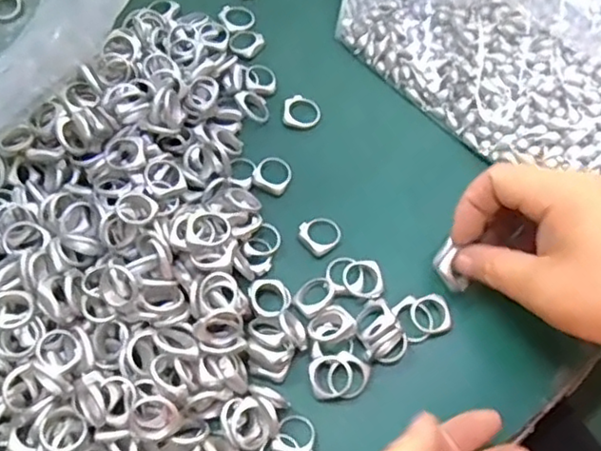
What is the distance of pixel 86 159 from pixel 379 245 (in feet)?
0.582

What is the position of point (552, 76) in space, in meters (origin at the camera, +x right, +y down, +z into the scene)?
(0.153, -0.090, 0.378)

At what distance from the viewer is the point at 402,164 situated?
383 millimetres

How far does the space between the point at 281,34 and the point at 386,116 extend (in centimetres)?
9.5

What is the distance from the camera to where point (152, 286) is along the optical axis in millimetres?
310

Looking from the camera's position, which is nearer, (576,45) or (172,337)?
(172,337)

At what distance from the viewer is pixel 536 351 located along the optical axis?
325 millimetres

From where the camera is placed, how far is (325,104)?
0.400 m

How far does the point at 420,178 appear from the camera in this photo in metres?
0.377

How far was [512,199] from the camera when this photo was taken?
0.293m

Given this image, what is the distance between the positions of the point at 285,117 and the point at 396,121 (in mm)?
70

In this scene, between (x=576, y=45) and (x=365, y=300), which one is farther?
(x=576, y=45)

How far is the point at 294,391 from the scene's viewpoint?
31.7 centimetres

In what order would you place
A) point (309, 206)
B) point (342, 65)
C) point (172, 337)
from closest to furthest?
point (172, 337) < point (309, 206) < point (342, 65)

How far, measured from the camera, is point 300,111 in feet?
1.293

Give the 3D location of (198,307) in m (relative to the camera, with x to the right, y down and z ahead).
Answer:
(-0.050, 0.040, 0.306)

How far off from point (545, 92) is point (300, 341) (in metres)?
0.209

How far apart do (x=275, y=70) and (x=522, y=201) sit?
7.61 inches

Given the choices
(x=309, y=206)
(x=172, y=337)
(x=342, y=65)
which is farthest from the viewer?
(x=342, y=65)

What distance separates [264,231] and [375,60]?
14.1 centimetres

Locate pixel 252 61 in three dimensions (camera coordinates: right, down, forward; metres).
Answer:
(-0.032, -0.109, 0.415)

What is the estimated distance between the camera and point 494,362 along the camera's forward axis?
1.067 ft

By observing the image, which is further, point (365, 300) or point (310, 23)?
point (310, 23)
